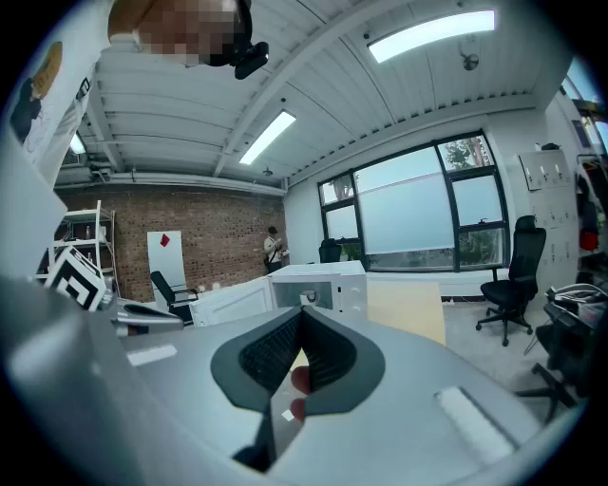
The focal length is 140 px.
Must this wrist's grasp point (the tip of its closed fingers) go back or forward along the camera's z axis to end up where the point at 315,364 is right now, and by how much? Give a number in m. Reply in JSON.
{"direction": "back", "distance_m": 0.023}

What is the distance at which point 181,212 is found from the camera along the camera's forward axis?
247.5 centimetres

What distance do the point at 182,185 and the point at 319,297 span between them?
358.6 cm

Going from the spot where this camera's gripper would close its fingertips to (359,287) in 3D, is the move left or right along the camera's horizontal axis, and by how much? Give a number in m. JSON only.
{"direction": "right", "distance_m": 0.213}

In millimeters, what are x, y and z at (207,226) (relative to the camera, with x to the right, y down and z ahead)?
(-2165, -269, 2859)

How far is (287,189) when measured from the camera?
13.454 ft

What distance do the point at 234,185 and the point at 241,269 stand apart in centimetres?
202.0

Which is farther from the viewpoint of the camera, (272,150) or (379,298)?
(272,150)

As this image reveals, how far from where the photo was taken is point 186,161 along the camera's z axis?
2.21 metres

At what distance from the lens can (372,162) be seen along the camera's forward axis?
2.70 m

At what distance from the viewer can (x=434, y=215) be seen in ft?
6.75

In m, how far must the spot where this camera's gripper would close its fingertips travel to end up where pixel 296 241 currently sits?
4.16

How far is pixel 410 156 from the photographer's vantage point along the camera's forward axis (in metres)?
2.17

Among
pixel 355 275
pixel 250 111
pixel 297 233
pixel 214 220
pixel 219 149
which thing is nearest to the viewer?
pixel 355 275

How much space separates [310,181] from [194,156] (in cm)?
278.6

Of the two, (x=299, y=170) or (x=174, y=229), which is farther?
(x=299, y=170)

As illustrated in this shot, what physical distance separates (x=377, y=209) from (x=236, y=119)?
119.47 inches

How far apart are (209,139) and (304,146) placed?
177.8 centimetres

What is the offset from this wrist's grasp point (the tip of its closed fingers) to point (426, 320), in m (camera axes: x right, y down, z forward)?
(0.542, 0.308, 0.360)

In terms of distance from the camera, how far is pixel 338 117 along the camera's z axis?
6.104 feet

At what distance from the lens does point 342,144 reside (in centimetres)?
263.6

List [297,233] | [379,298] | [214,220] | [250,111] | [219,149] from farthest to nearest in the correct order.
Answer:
1. [297,233]
2. [214,220]
3. [219,149]
4. [250,111]
5. [379,298]

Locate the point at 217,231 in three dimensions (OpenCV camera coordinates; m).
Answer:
(-2.003, -0.167, 3.004)

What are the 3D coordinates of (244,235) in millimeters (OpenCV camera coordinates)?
(-1512, -64, 3483)

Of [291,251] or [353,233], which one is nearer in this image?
[353,233]

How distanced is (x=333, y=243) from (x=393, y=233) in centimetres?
129.2

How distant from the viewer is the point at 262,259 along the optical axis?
3753 mm
